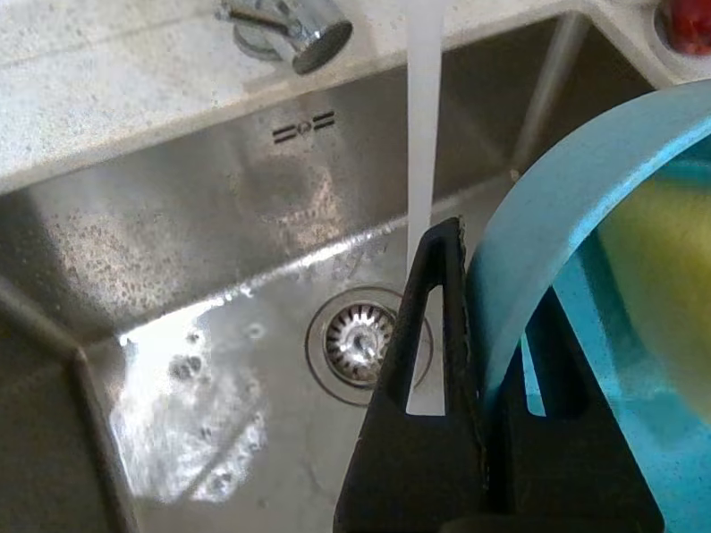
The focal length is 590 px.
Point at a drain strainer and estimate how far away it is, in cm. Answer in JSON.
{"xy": [353, 323], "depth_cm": 55.4}
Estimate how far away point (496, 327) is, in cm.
9.3
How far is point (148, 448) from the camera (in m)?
0.483
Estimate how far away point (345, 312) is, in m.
0.558
